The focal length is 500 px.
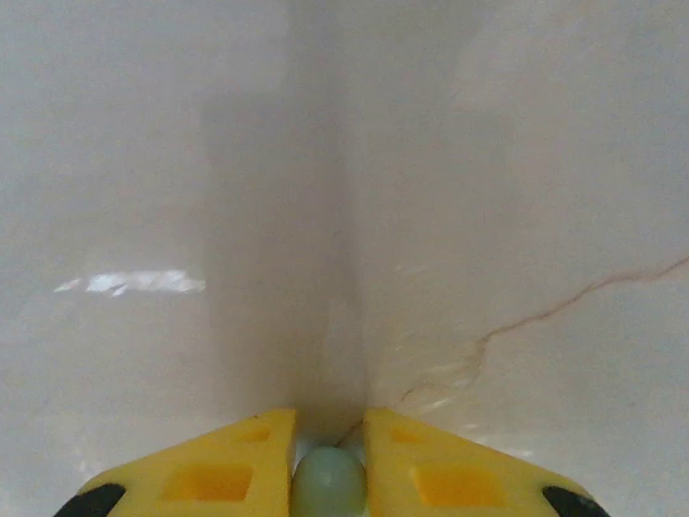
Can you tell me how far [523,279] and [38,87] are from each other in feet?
0.24

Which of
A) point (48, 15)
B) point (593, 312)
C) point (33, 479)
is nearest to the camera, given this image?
point (48, 15)

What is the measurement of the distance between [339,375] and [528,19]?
61mm

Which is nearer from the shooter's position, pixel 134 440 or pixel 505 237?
pixel 505 237

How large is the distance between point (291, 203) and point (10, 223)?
4.4 centimetres

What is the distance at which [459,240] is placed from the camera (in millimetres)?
74

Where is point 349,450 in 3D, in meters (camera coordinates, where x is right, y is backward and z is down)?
(0.001, -0.096, 0.037)

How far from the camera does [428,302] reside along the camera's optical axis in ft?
0.26

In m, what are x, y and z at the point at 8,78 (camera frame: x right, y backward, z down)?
(-0.044, -0.063, -0.024)

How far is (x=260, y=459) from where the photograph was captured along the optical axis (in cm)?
7.0

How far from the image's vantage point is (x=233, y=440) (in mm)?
76

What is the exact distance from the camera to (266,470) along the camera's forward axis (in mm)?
67

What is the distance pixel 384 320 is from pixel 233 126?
3.9cm

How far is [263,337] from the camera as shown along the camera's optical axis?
84 millimetres

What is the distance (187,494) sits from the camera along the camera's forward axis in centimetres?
7.0

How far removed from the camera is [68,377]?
9.0cm

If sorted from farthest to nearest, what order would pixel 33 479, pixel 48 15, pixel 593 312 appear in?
pixel 33 479 → pixel 593 312 → pixel 48 15

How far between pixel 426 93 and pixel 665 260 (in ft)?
0.14

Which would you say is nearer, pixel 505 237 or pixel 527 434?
pixel 505 237

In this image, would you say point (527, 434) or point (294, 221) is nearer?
point (294, 221)

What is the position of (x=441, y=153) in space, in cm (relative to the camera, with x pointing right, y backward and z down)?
(1.3, -6.7, -1.4)

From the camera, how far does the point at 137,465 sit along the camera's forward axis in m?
0.07

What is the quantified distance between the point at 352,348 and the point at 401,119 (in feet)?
0.13
